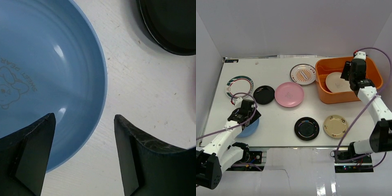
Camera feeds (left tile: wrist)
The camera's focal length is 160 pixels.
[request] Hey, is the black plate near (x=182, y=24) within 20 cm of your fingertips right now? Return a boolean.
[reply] true
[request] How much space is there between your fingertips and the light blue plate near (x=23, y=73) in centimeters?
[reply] 7.6 cm
